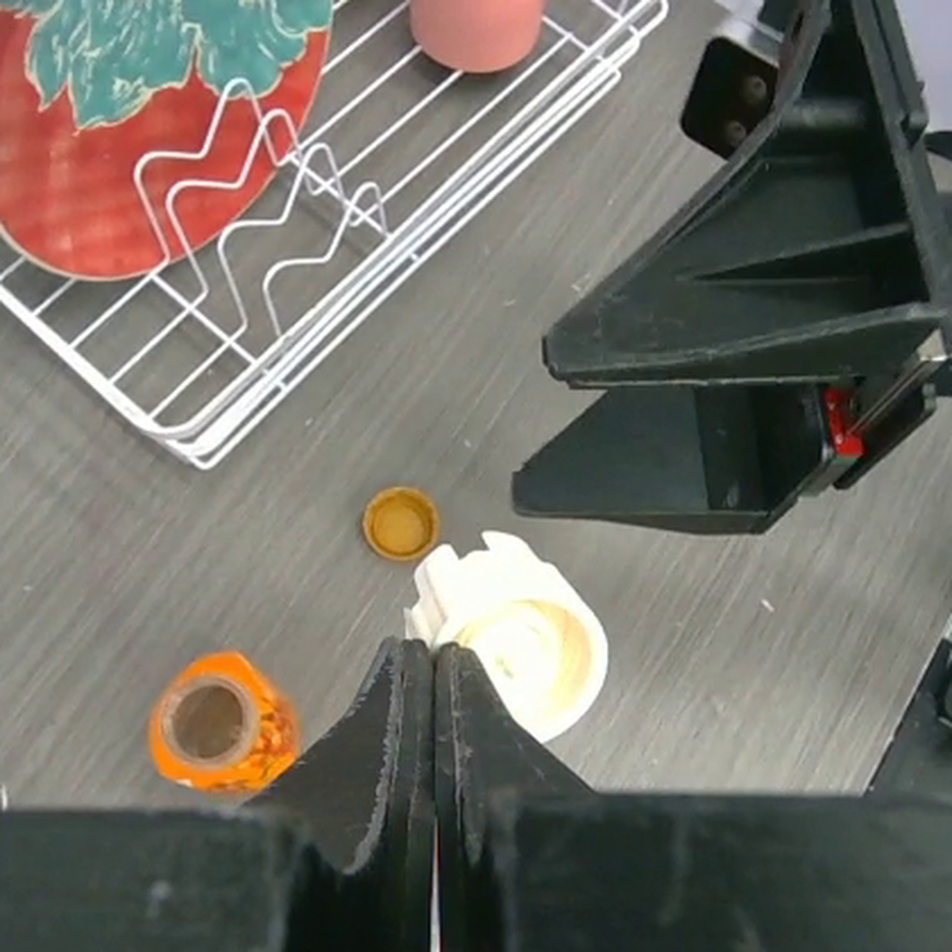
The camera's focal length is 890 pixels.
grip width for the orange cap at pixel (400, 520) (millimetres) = 41
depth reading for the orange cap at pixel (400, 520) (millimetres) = 495
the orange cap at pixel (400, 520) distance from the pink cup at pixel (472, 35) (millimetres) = 290
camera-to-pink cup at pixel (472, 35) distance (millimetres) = 519
